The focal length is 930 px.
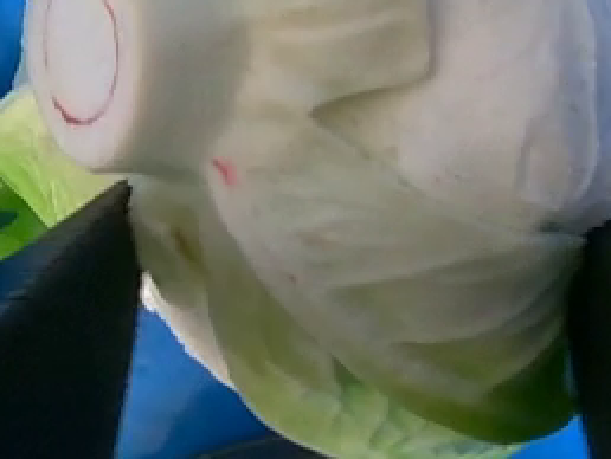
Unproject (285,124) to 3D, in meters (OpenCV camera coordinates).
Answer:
(-0.003, -0.014, 0.115)

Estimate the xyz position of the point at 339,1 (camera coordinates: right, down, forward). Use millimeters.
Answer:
(4, -28, 109)

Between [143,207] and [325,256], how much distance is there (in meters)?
0.034

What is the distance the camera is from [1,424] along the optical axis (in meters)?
0.080

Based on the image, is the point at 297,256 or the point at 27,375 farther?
the point at 297,256

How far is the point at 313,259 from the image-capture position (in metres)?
0.119

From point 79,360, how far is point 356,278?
1.49 inches

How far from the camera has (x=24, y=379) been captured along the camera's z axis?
9.2 centimetres

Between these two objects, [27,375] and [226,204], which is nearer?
[27,375]

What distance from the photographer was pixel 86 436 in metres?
0.098

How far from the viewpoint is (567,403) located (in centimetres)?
11.4

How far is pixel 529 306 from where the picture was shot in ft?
0.403

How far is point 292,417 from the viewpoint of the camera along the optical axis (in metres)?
0.134

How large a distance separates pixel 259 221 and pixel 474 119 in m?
0.031

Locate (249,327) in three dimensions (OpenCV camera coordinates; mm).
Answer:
(-8, 13, 129)

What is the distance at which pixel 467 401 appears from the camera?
0.127 meters

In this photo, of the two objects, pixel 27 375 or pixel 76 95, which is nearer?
pixel 27 375

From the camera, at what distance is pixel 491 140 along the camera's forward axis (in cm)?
11.2

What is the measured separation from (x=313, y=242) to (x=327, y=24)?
0.091 feet

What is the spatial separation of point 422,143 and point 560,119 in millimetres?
17

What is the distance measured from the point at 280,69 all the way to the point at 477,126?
2.6 cm
